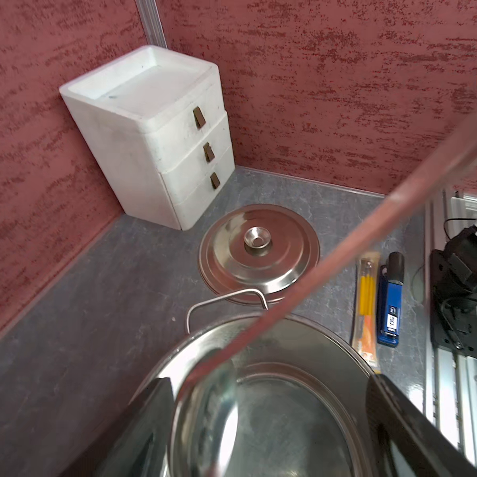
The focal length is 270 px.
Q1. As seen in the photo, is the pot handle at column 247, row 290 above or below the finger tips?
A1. above

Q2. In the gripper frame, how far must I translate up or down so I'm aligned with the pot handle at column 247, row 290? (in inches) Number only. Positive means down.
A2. 9.1

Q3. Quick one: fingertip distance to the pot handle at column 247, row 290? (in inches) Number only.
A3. 16.7

